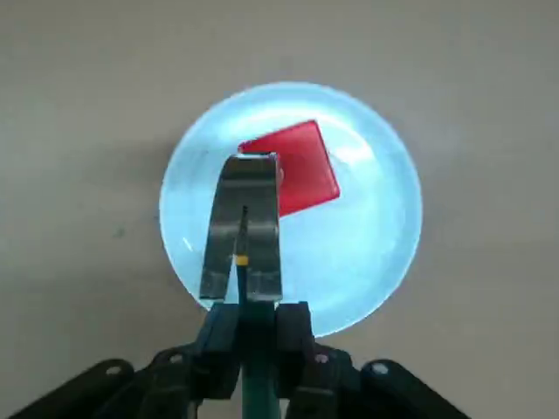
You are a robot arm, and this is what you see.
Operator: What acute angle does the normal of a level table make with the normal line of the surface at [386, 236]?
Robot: 14 degrees
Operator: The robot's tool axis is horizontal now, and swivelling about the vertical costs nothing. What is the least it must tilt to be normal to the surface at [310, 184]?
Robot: 88 degrees
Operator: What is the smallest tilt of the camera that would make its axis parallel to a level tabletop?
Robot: 81 degrees
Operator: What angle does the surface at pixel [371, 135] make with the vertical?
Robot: 65 degrees
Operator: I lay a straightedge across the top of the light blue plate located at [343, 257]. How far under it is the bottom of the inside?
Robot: 1.6 cm
